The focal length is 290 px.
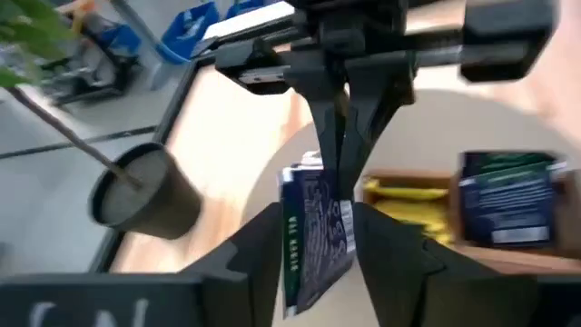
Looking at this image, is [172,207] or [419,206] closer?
[419,206]

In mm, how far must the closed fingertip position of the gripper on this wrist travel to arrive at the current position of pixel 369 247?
27

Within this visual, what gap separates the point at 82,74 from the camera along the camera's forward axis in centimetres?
248.9

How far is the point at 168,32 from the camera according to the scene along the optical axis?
258.6 cm

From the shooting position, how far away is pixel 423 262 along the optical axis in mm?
62

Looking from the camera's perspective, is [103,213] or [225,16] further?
[225,16]

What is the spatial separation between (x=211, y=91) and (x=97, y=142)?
2312 mm

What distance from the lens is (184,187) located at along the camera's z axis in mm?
386

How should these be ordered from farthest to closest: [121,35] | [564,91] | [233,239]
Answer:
[121,35] → [564,91] → [233,239]

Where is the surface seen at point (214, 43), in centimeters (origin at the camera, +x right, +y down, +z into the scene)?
(-18.0, -28.3, 67.3)

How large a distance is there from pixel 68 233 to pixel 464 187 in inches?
93.06

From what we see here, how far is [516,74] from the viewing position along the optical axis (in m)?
0.157

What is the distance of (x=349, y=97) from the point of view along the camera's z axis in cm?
16.5

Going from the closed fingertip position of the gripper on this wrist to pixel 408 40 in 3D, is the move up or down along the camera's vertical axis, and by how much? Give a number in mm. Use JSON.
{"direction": "up", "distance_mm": 88}

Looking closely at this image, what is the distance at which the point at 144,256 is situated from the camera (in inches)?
16.26

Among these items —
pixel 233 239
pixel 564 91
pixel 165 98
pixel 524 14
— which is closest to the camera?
pixel 233 239

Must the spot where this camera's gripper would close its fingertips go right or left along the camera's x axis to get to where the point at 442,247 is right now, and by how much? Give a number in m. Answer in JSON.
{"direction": "right", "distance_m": 0.025}

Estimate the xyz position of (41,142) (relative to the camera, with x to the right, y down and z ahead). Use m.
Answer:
(-2.429, -0.231, 2.806)

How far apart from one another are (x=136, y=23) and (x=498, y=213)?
115.63 inches

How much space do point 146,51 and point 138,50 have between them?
0.557 ft

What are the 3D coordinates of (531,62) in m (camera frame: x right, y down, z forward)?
(0.121, -0.053, 0.147)

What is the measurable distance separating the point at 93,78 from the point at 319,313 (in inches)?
117.61

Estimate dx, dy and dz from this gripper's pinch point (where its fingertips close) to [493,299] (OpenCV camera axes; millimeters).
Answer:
(18, 0, -68)

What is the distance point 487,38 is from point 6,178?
369.4 cm

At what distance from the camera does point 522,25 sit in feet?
0.414

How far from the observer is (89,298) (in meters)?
0.035

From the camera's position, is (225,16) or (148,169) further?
(225,16)
